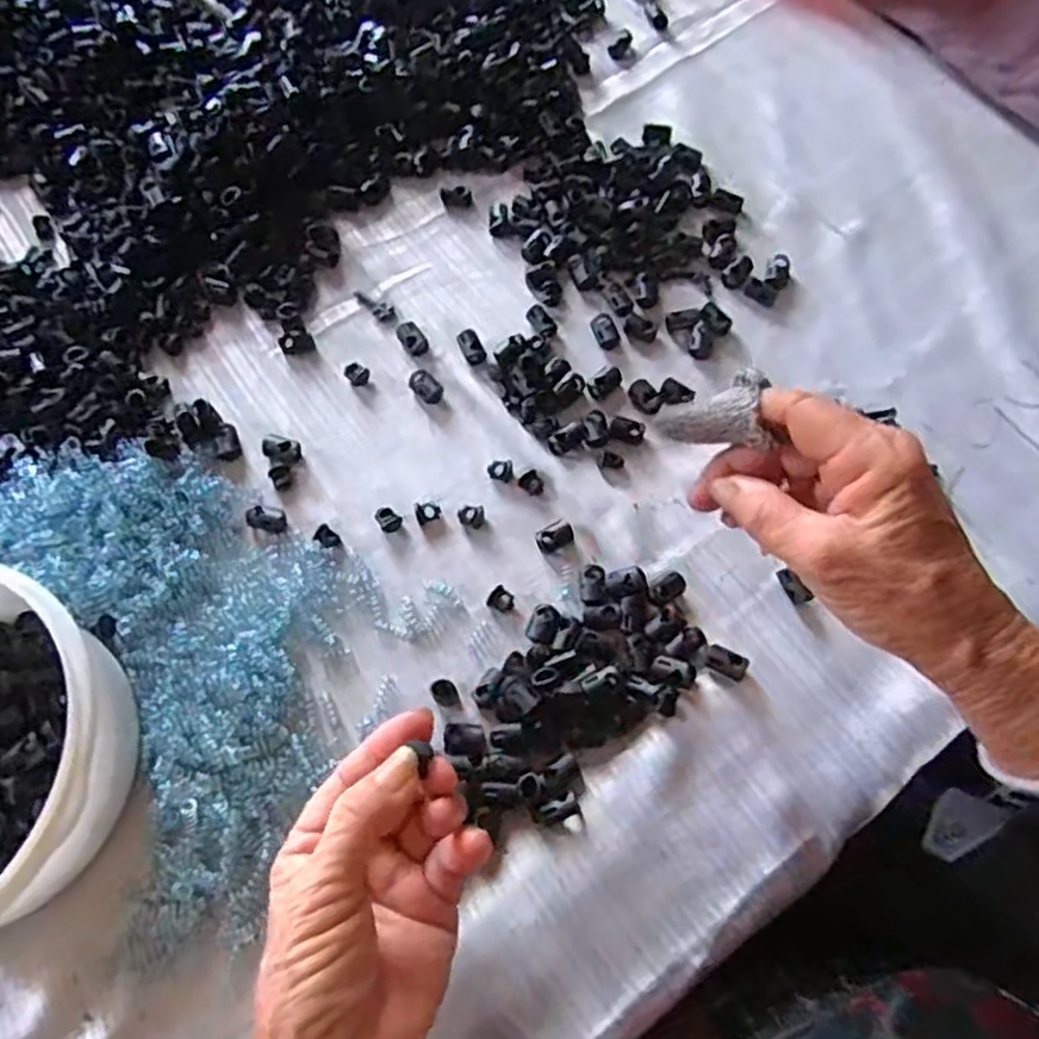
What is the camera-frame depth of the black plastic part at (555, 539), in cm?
40.0
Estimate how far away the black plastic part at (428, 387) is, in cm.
43.3
